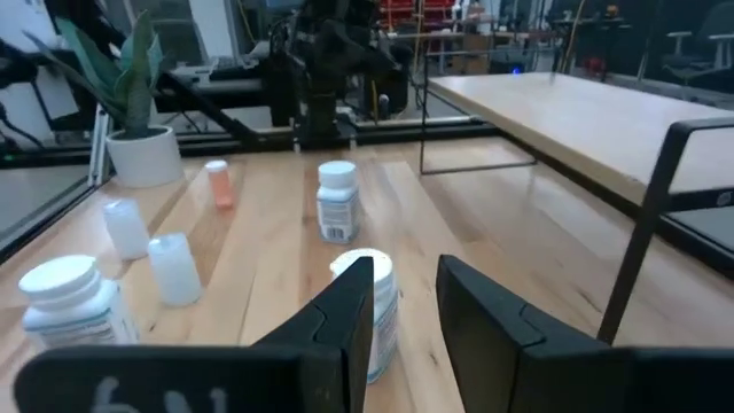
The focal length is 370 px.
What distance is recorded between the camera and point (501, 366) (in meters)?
0.064

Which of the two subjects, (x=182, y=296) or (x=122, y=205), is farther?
(x=122, y=205)

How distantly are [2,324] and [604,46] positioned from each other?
4.051m

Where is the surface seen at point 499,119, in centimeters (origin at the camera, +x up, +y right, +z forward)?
(8.1, 11.5, 33.7)

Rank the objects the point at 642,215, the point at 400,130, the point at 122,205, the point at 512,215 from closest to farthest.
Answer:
the point at 642,215, the point at 122,205, the point at 512,215, the point at 400,130

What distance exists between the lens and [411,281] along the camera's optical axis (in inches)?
13.84

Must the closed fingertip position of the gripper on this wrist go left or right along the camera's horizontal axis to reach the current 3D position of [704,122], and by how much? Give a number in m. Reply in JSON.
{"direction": "right", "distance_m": 0.151}

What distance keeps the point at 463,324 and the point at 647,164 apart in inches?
8.02

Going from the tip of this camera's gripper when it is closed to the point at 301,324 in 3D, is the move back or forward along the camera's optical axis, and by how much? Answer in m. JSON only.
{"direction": "back", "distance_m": 0.043}

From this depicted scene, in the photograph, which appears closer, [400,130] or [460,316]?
[460,316]

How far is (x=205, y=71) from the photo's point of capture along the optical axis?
1.474m

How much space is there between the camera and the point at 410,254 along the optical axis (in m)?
0.392

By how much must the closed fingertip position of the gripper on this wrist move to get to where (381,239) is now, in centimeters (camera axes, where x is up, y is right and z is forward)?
(-1.4, 0.0, 30.8)

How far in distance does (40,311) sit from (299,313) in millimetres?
264

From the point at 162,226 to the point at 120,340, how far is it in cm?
20.8

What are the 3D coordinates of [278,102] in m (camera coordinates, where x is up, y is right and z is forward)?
(0.368, -0.322, 1.287)

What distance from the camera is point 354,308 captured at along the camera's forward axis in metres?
0.073

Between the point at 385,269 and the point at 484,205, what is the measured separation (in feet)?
0.941

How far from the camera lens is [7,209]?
0.521 meters

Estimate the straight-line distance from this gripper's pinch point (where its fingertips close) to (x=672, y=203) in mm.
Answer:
164

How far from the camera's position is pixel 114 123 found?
66.9 centimetres

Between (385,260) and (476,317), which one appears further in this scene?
(385,260)

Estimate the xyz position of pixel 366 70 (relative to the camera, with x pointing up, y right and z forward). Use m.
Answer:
(0.195, -0.007, 0.524)

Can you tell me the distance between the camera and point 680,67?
2.830 meters

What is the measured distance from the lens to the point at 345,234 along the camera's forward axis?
0.415m

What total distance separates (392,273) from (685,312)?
0.869 feet

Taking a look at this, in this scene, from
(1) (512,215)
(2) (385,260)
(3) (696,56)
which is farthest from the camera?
(3) (696,56)
